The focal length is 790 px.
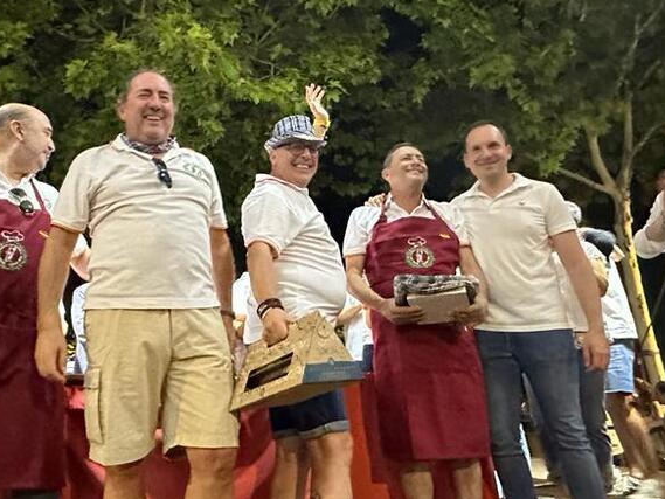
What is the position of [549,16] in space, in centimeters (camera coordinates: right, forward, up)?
(286, 1075, 309)

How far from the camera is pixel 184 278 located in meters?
2.78

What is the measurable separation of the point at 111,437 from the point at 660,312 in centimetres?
1533

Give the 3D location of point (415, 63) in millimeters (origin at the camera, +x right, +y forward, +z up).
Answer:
(1116, 10882, 2538)

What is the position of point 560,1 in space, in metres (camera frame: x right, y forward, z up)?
(2.96, 10.62, 3.25)

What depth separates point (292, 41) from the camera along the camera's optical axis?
957 centimetres

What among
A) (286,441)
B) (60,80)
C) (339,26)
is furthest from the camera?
(339,26)

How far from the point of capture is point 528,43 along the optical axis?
10.7 metres

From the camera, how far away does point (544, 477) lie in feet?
21.8

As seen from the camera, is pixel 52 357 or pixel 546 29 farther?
pixel 546 29

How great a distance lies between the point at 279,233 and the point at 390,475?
1324mm

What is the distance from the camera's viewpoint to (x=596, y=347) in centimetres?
359

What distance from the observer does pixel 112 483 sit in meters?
2.63

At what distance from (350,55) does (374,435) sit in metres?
6.72

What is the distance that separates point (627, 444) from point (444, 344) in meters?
3.08

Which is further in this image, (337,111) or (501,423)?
(337,111)

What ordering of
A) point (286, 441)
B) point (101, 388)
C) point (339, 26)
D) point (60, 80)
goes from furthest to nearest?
point (339, 26), point (60, 80), point (286, 441), point (101, 388)

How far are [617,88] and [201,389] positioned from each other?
973 cm

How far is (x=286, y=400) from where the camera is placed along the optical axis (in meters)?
2.74

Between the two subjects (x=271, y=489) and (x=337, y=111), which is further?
(x=337, y=111)

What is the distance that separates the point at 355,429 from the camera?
12.0 feet

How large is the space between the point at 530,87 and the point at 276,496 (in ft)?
27.7

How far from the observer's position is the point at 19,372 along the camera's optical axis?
113 inches
